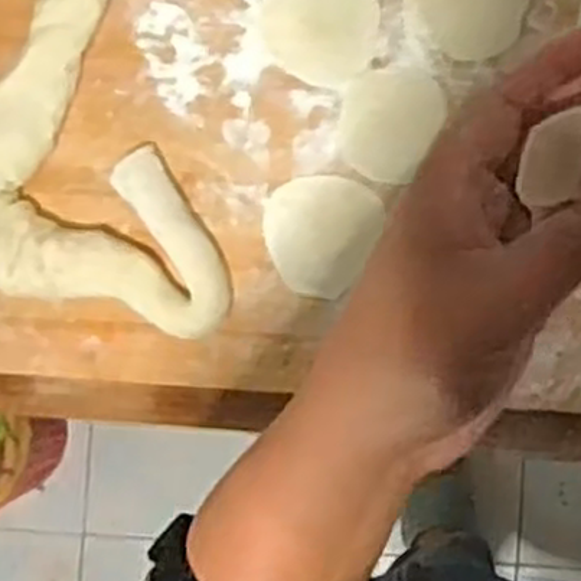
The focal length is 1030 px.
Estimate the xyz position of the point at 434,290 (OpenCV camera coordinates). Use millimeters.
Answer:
(41, 0, 289)

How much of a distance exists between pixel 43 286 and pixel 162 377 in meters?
0.089

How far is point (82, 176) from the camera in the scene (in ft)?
2.213

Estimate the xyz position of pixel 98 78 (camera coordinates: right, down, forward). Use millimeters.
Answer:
(-117, -131, 671)

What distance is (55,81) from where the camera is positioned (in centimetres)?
66.6

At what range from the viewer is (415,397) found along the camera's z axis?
0.294 metres

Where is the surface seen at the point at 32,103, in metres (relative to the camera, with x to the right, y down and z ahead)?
(-0.154, -0.113, 0.663)

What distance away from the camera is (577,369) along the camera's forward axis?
601 mm

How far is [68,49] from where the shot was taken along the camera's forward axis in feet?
2.176

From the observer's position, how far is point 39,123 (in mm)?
667

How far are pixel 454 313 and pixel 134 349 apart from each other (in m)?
0.396

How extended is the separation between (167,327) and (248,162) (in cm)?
11.4

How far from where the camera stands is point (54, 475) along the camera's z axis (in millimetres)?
1465

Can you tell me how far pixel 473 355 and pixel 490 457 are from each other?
107.3 centimetres

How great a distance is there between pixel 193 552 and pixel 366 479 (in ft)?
0.190

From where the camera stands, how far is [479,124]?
30.4 cm

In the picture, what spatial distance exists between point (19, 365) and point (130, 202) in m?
0.128

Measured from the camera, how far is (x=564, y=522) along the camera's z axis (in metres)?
1.316
